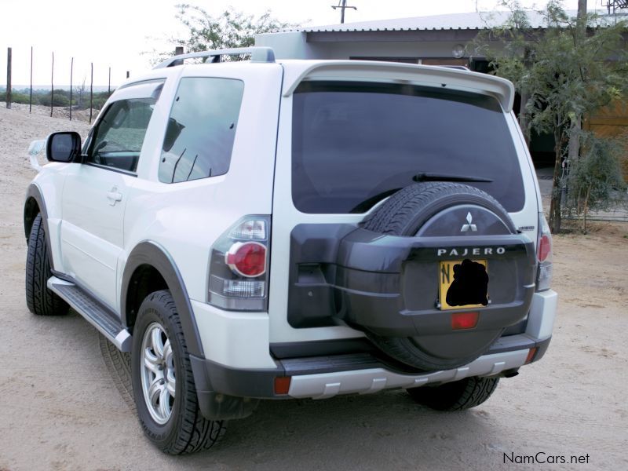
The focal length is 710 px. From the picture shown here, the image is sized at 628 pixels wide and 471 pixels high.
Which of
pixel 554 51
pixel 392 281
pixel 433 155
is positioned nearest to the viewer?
pixel 392 281

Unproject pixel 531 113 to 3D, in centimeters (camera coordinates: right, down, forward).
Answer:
(369, -207, 1208)

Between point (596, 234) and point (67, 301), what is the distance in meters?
9.28

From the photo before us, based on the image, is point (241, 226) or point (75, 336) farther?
point (75, 336)

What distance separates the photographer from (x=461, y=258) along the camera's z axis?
9.39ft

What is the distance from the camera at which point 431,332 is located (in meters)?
2.85

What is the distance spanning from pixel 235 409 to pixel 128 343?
0.97 m

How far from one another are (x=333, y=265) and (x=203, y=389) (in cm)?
74

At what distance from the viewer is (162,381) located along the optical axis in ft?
11.3

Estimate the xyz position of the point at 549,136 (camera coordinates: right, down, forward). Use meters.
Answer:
(9.08, -3.82, 27.44)

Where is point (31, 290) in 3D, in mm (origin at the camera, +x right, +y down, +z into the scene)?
(-2209, 432, 5562)

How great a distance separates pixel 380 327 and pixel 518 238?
717 millimetres

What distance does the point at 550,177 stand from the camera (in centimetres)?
1852

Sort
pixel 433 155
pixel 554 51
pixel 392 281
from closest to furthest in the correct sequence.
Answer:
pixel 392 281, pixel 433 155, pixel 554 51

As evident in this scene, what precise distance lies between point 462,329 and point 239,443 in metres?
1.38

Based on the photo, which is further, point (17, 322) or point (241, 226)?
point (17, 322)

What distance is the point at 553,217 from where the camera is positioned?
11.6 meters

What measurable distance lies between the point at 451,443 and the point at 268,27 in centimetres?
2489

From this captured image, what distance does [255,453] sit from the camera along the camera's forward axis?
11.5 feet

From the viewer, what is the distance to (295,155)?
297cm

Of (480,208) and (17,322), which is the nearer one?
(480,208)

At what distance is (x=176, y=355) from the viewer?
123 inches

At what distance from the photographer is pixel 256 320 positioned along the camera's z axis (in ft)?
9.23
